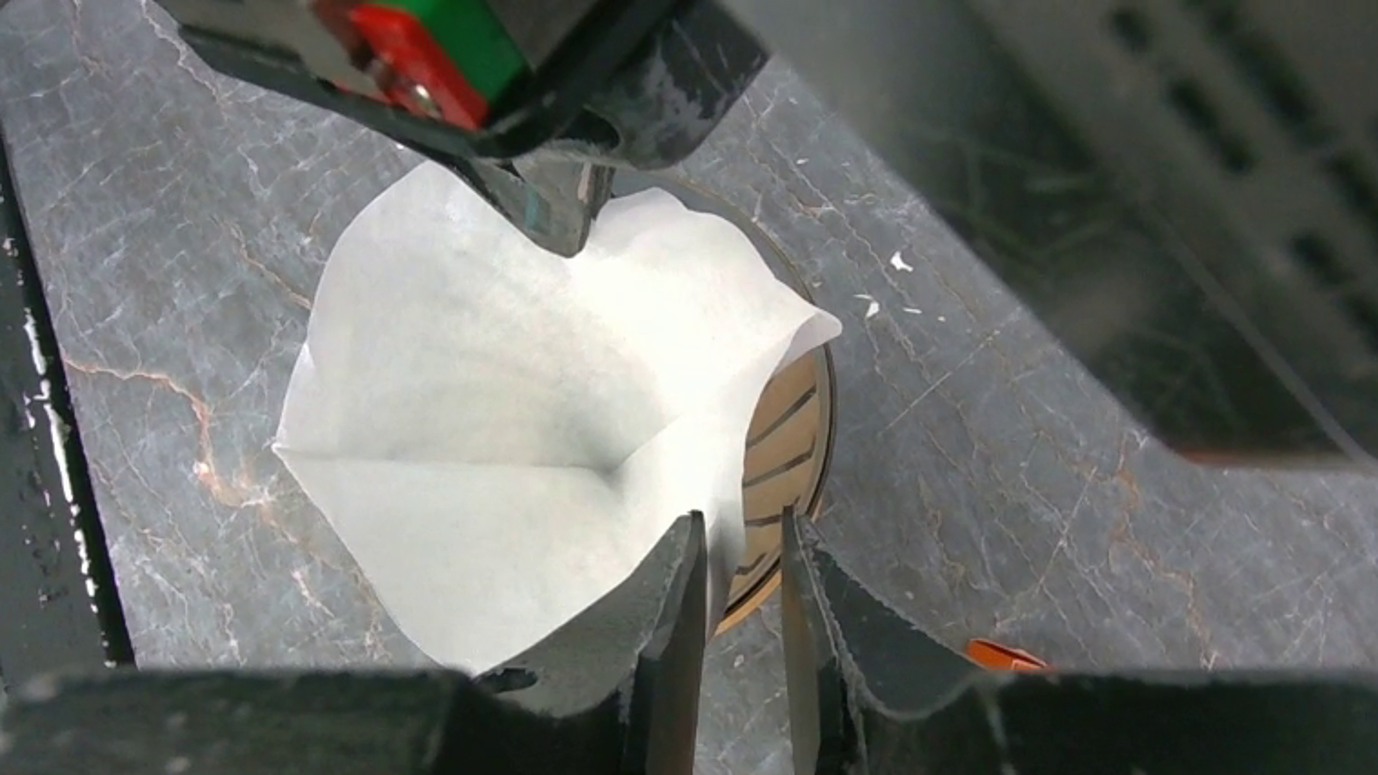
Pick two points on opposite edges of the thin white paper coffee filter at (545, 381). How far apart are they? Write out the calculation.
Real span ~ 9.7 cm
Opposite edges: (427, 653), (626, 198)
Span in pixels = sqrt((626 - 427)**2 + (653 - 198)**2) = 497 px
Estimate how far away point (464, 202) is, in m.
0.158
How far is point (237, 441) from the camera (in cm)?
32.4
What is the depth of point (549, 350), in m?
0.172
